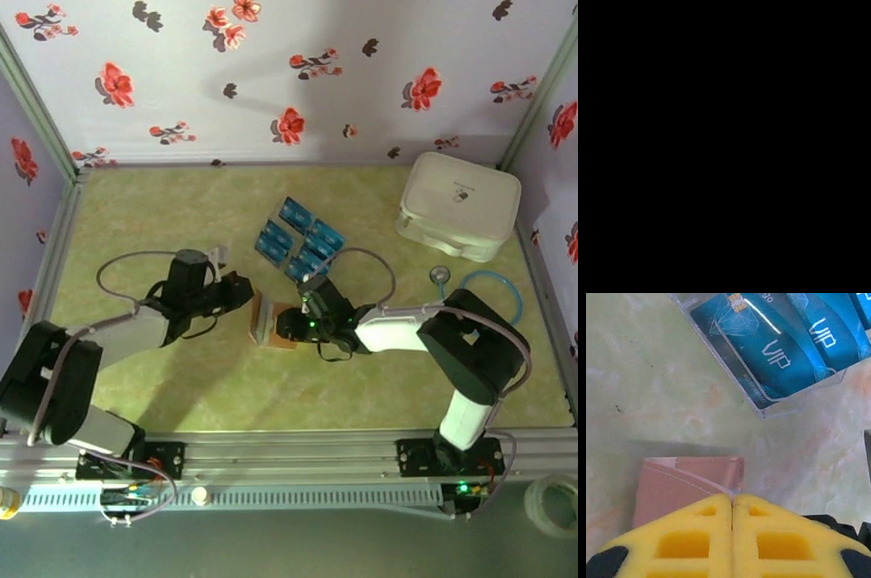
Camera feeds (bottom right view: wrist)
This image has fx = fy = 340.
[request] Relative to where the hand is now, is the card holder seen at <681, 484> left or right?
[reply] Left.
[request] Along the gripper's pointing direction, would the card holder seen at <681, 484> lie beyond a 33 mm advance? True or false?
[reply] True.
